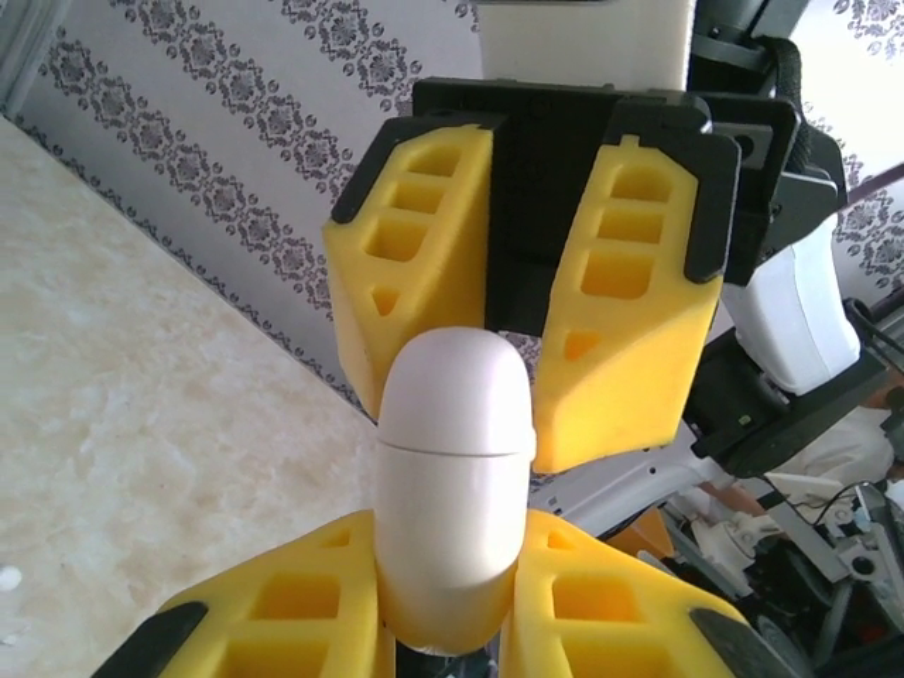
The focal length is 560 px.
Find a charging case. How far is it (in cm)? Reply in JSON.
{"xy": [455, 482], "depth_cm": 6.8}
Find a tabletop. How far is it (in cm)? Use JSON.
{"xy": [129, 425], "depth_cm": 49.2}
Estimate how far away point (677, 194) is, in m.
0.101
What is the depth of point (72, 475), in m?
0.427
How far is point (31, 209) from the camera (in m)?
0.585
